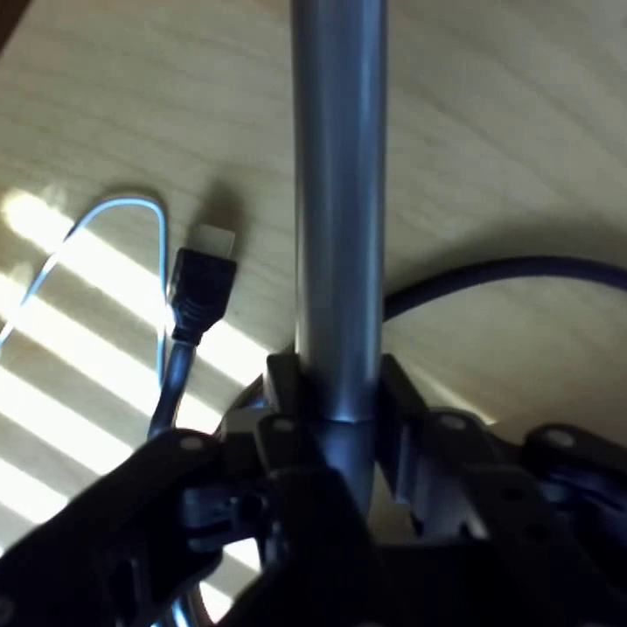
### If the robot picked up the shiny metallic rod at <337, 24>, would it need to carry it left or right to reach the black plug at <204, 269>? Answer in JSON.
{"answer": "left"}

### quick depth q: does the shiny metallic rod at <337, 24> need to go farther from the cam or closer to the cam to get to the black plug at <204, 269>? Answer in JSON.
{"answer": "farther"}

### Does the black plug at <204, 269> come in wider than 1 cm? Answer in JSON.
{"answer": true}

### The black plug at <204, 269> stays where it is. Does the shiny metallic rod at <337, 24> need to move up or down in the image to get there? Answer in JSON.
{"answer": "down"}

